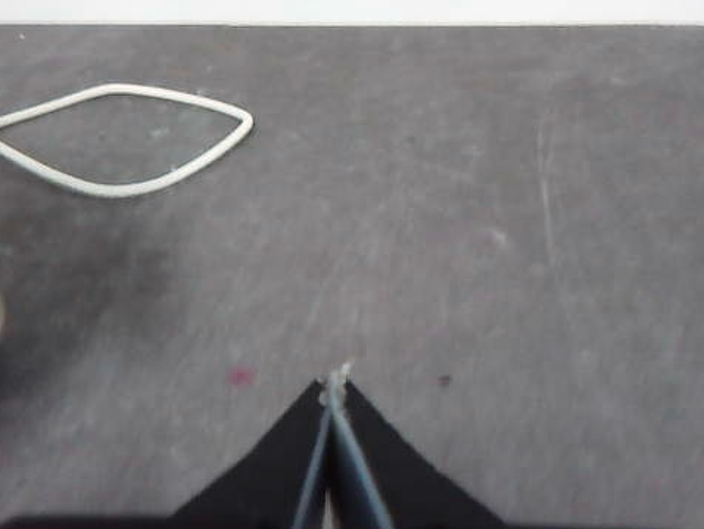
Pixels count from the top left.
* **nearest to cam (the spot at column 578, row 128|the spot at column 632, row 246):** spot at column 632, row 246
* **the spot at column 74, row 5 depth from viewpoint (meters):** 0.706
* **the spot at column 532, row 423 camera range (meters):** 0.272
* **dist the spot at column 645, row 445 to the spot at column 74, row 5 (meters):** 0.696
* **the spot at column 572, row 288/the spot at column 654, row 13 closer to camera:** spot at column 572, row 288
